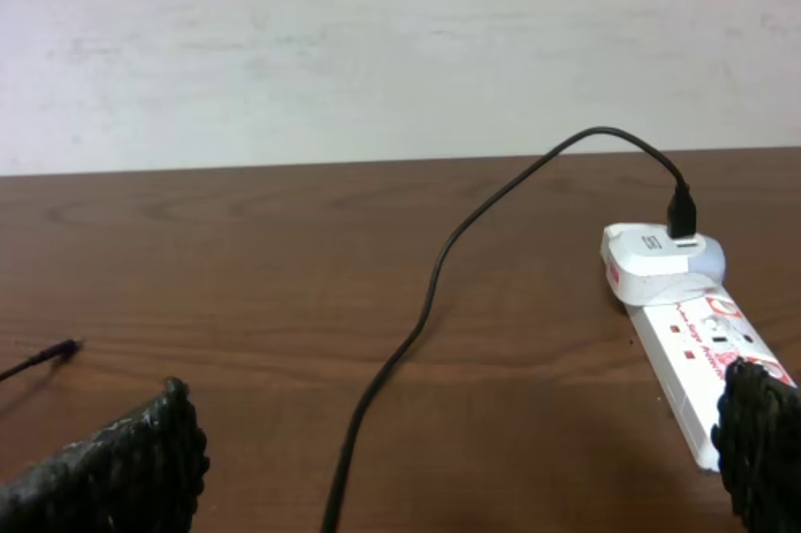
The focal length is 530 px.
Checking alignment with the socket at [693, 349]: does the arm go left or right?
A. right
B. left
A. right
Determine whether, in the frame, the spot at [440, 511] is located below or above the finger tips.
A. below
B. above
A. below
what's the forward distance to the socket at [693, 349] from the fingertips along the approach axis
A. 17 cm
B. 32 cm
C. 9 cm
A. 17 cm
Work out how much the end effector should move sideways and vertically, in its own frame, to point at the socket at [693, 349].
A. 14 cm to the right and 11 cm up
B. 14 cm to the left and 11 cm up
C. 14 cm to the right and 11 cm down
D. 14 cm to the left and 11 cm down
C. 14 cm to the right and 11 cm down
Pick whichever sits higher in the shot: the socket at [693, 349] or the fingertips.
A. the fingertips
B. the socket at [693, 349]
B. the socket at [693, 349]
